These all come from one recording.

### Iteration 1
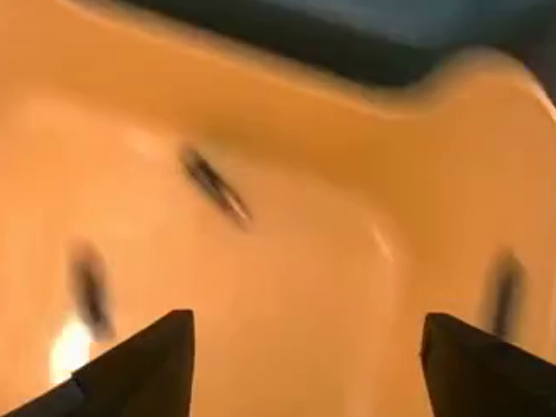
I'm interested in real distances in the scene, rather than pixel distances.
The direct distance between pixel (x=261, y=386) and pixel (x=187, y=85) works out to 15.3 centimetres.
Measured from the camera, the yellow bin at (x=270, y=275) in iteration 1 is 28.8 centimetres away.

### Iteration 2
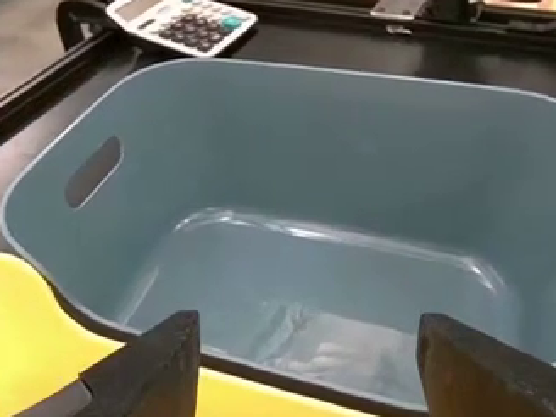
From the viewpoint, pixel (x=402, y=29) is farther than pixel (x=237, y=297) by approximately 32.7 centimetres.
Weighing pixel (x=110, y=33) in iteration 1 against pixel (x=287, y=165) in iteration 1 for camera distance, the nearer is pixel (x=110, y=33) in iteration 1.
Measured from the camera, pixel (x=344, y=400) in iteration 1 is 27.0 centimetres away.
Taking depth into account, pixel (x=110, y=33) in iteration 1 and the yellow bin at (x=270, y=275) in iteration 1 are 14.2 centimetres apart.
